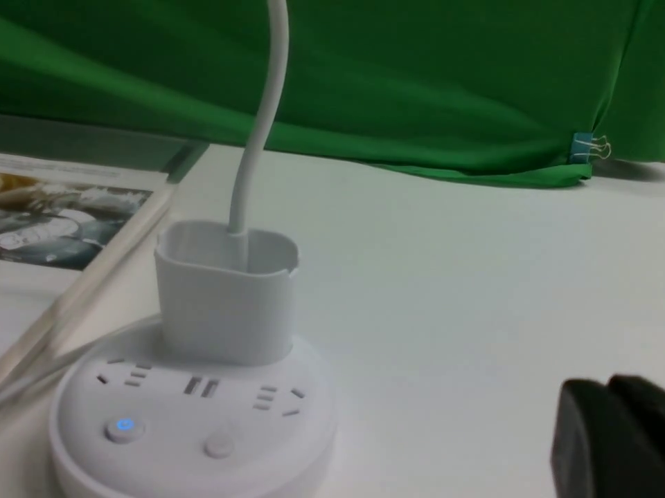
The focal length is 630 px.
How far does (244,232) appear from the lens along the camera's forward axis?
1.085 feet

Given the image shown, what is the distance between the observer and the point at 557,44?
0.612 metres

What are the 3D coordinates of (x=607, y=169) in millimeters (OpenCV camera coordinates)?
(322, -94, 718)

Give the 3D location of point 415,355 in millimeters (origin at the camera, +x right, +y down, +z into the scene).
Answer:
(52, 67, 392)

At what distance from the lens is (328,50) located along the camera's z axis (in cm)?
62.3

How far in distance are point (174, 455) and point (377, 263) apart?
248mm

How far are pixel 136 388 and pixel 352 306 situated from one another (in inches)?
6.65

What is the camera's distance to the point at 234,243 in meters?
0.330

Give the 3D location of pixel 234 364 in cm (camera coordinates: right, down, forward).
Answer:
(-5.0, 5.9, 32.3)

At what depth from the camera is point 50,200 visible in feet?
1.544

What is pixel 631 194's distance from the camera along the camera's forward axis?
0.655 m

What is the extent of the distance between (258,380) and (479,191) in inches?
15.07

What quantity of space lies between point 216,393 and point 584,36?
1.680 feet

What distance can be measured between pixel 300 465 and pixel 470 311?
204mm

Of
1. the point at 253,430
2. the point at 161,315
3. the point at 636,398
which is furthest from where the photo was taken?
the point at 161,315

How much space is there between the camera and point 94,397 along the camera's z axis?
29.8cm

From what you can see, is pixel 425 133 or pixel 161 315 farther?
pixel 425 133

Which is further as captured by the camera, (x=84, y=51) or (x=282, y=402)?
(x=84, y=51)

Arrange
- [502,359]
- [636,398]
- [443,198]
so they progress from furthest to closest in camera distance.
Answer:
[443,198]
[502,359]
[636,398]

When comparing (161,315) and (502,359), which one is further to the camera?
(502,359)

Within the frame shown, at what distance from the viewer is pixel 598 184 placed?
671 mm

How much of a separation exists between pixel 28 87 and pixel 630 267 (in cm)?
59.1

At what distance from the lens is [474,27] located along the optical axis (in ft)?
1.981
